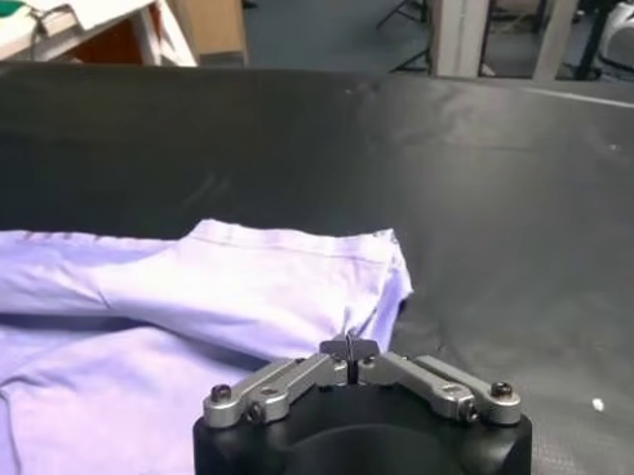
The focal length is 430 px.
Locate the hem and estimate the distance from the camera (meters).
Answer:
[300, 291], 0.268 meters

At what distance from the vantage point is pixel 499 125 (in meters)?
0.44

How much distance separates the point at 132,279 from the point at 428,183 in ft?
0.82

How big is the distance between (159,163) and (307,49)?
2708mm

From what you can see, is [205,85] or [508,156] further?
[205,85]

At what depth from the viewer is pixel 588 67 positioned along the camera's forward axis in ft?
6.38

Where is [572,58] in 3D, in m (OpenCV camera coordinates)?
(1.464, -1.023, 2.393)

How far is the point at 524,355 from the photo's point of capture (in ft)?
0.81

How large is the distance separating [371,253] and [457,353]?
3.26 inches

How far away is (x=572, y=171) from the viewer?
14.70 inches

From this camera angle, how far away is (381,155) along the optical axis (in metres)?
0.41

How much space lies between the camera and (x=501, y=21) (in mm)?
2941

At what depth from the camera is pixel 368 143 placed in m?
0.43

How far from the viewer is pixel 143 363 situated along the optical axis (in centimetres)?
26.3

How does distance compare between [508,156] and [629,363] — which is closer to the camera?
[629,363]

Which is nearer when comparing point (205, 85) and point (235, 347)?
point (235, 347)

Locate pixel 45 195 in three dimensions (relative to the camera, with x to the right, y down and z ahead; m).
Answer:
(-0.257, -0.040, 0.406)

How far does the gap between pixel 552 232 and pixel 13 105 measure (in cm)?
64.7
